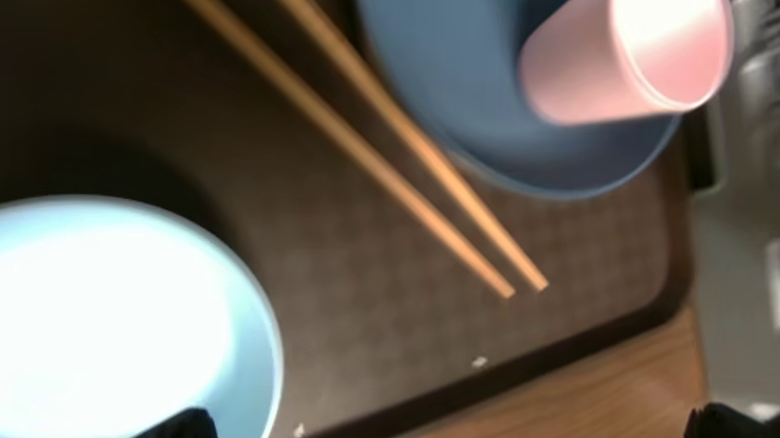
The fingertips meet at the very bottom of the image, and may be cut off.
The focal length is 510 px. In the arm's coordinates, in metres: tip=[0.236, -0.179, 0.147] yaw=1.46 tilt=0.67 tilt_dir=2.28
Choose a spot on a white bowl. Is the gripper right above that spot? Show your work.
White bowl: at (112, 323)
Where the gripper would land: (287, 330)
Gap right in the image: about -0.068 m
Gap up in the image: about 0.006 m
Image right, in the arm's axes = (cos(yaw), sin(yaw)) = (cos(1.46), sin(1.46)) = (0.111, 0.994)
Image up, in the arm's axes = (-sin(yaw), cos(yaw)) = (-0.994, 0.111)
Move = gap right * image right + gap up * image up = -0.068 * (0.111, 0.994) + 0.006 * (-0.994, 0.111) = (-0.014, -0.067) m
New position = tip + move = (0.236, -0.179) + (-0.014, -0.067) = (0.222, -0.246) m
Distance to move = sqrt((-0.014)^2 + (-0.067)^2) = 0.068 m
Lined up (within 0.02 m)? 0.068 >= 0.02, so no
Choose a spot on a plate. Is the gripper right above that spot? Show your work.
Plate: at (448, 24)
Where the gripper would land: (287, 330)
Gap right in the image: about 0.077 m
Gap up in the image: about 0.157 m
Image right, in the arm's axes = (cos(yaw), sin(yaw)) = (cos(1.46), sin(1.46)) = (0.111, 0.994)
Image up, in the arm's axes = (-sin(yaw), cos(yaw)) = (-0.994, 0.111)
Move = gap right * image right + gap up * image up = 0.077 * (0.111, 0.994) + 0.157 * (-0.994, 0.111) = (-0.148, 0.094) m
New position = tip + move = (0.236, -0.179) + (-0.148, 0.094) = (0.088, -0.085) m
Distance to move = sqrt((-0.148)^2 + 0.094^2) = 0.175 m
Lined up (within 0.02 m)? 0.175 >= 0.02, so no
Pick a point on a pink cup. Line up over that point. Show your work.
Pink cup: at (626, 55)
Where the gripper would land: (287, 330)
Gap right in the image: about 0.116 m
Gap up in the image: about 0.119 m
Image right, in the arm's axes = (cos(yaw), sin(yaw)) = (cos(1.46), sin(1.46)) = (0.111, 0.994)
Image up, in the arm's axes = (-sin(yaw), cos(yaw)) = (-0.994, 0.111)
Move = gap right * image right + gap up * image up = 0.116 * (0.111, 0.994) + 0.119 * (-0.994, 0.111) = (-0.105, 0.129) m
New position = tip + move = (0.236, -0.179) + (-0.105, 0.129) = (0.131, -0.050) m
Distance to move = sqrt((-0.105)^2 + 0.129^2) = 0.166 m
Lined up before moving (within 0.02 m)? 0.166 >= 0.02, so no
